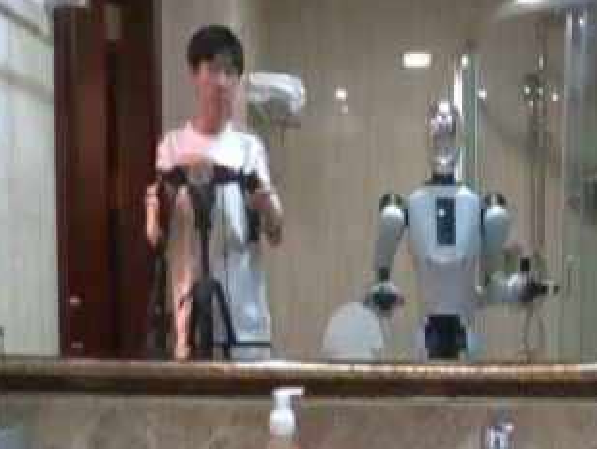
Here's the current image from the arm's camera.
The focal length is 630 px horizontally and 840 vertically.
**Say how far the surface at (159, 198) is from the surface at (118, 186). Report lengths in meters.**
about 0.36 metres

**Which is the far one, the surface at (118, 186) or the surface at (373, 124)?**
the surface at (373, 124)

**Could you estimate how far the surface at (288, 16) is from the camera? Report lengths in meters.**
about 3.25 metres

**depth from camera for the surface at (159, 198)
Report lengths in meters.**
about 2.17 metres

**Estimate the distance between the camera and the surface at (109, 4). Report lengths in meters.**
about 2.48 metres

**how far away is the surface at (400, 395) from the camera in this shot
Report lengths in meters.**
about 1.07 metres

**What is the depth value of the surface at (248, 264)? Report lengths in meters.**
about 2.12 metres

